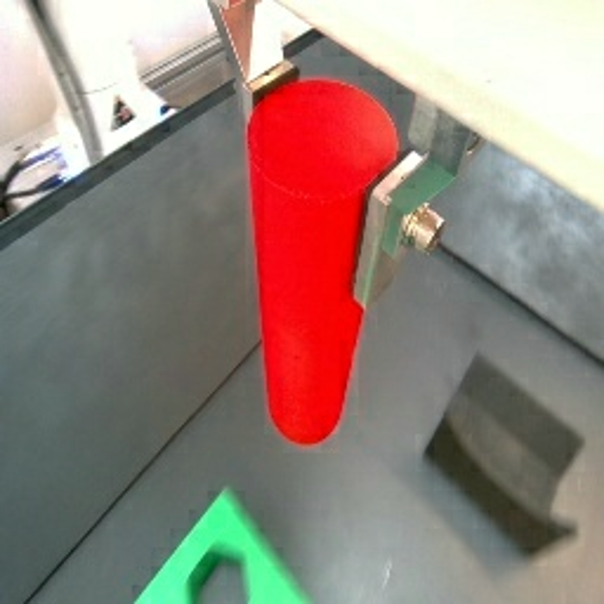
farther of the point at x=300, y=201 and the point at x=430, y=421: the point at x=430, y=421
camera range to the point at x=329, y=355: 16 centimetres
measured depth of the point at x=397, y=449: 40 centimetres
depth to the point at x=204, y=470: 39 centimetres
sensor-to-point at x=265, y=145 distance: 12 centimetres
